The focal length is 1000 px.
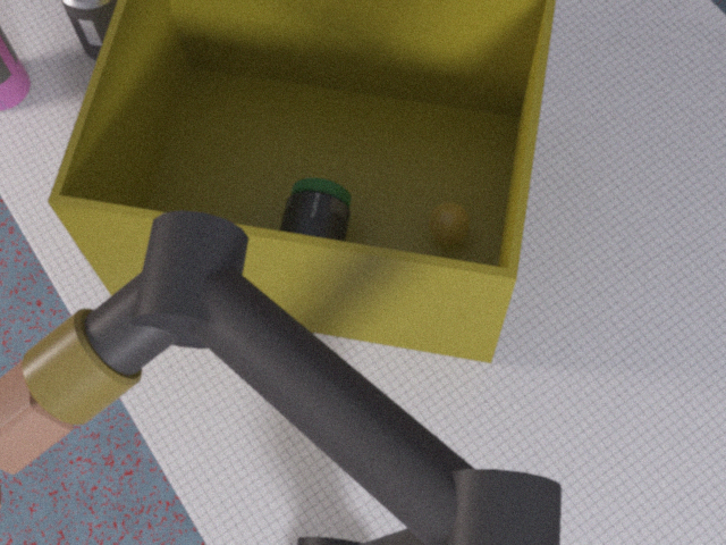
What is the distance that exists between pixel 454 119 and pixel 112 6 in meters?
0.393

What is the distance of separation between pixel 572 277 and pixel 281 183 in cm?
32.9

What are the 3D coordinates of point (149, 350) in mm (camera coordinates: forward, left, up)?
(642, 137, -50)

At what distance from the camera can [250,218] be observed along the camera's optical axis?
1084 millimetres

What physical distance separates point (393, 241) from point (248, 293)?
0.471m

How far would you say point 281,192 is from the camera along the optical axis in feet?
3.594

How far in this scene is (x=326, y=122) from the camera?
1.130 m

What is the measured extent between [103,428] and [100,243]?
0.812m

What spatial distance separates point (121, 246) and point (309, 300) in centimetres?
17.9

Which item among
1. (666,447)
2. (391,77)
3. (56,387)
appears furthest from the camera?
(391,77)

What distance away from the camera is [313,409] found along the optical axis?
1.857 ft

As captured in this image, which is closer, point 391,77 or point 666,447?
point 666,447

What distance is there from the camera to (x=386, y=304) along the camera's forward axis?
921 mm

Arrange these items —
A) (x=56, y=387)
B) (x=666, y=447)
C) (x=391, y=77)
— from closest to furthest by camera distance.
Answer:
(x=56, y=387) < (x=666, y=447) < (x=391, y=77)

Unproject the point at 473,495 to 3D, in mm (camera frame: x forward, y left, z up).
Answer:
(517, -57, -115)

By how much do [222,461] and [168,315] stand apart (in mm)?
410

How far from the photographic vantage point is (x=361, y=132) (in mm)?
1123

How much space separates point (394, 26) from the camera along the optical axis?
1019 mm

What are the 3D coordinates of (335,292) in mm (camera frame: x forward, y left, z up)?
(917, 25, -18)

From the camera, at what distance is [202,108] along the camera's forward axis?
44.90 inches

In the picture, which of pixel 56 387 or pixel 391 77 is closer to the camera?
pixel 56 387

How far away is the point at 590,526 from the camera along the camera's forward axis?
950 millimetres
